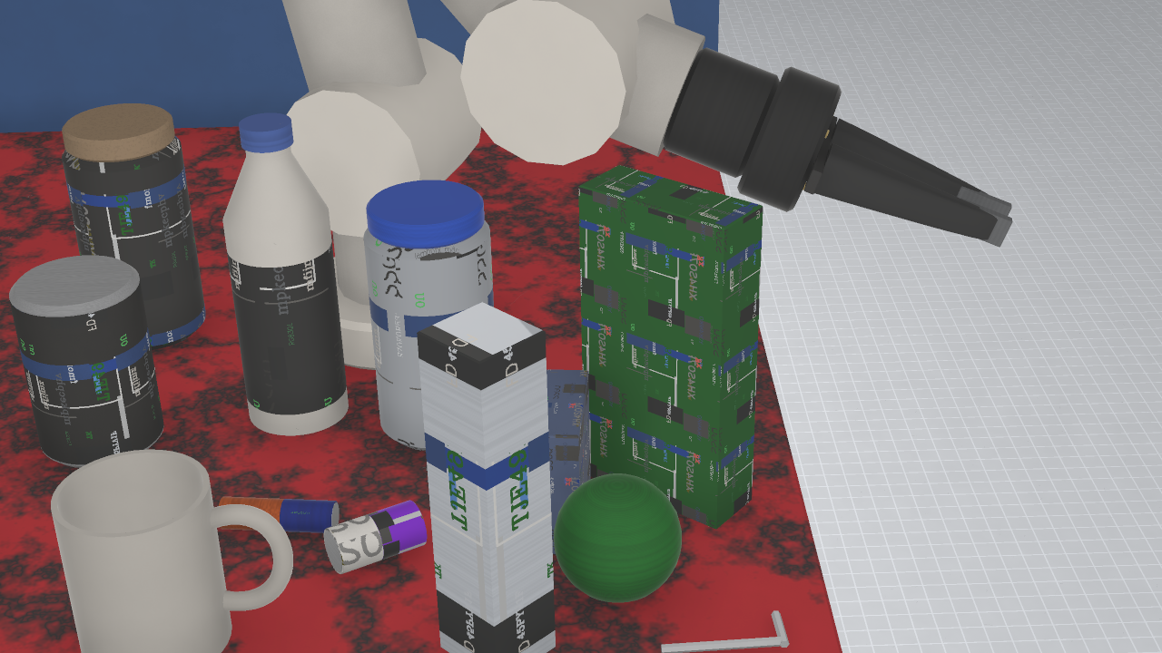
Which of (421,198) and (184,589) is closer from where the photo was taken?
(184,589)

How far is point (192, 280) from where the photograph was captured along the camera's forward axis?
3.588 feet

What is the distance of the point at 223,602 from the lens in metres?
0.81

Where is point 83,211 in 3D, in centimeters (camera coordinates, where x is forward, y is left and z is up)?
(104.7, 32.2, 7.4)

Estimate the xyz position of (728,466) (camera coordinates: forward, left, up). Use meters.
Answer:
(0.891, -0.081, -0.077)

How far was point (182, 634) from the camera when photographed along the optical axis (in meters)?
0.79

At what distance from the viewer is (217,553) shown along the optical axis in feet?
2.63

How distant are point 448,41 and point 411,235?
55.7 cm

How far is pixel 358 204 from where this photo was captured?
101.8 centimetres

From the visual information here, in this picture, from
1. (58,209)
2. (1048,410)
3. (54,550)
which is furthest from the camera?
(1048,410)

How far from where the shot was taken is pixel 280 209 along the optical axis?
93.3cm

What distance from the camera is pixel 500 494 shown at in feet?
2.44

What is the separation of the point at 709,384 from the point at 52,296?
1.249 feet

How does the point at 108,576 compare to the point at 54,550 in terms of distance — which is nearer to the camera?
the point at 108,576

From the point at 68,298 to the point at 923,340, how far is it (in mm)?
1913

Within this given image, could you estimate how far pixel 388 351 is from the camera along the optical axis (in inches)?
37.37

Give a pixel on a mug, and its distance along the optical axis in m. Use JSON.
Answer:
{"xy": [158, 564], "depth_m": 0.766}

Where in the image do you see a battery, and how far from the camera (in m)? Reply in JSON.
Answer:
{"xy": [375, 537], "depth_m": 0.867}

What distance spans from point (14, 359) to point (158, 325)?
0.10 m
